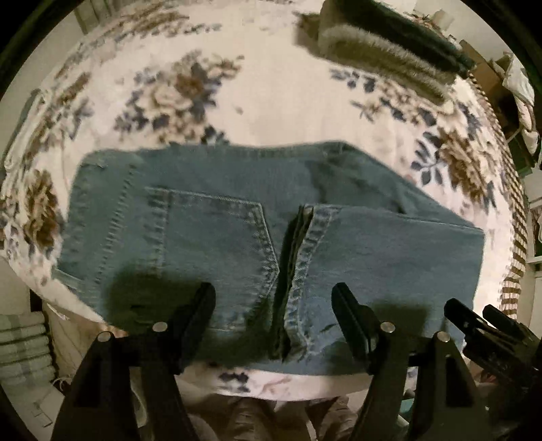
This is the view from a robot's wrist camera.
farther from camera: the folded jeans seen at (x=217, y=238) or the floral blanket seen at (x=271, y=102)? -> The floral blanket.
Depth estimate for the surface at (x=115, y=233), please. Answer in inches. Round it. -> 7 in.
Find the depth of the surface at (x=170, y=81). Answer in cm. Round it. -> 22 cm.
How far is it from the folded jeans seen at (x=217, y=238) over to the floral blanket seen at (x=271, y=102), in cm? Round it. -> 17 cm.
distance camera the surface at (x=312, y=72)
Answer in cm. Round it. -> 24 cm.
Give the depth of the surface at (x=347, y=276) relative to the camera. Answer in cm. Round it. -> 19 cm.
